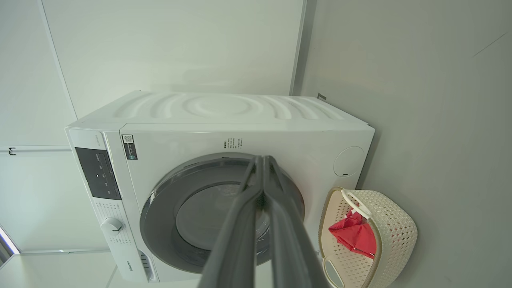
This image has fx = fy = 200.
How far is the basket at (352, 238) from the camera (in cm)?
56.7
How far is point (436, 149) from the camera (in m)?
0.411
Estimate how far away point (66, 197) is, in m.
1.076
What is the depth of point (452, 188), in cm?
38.7
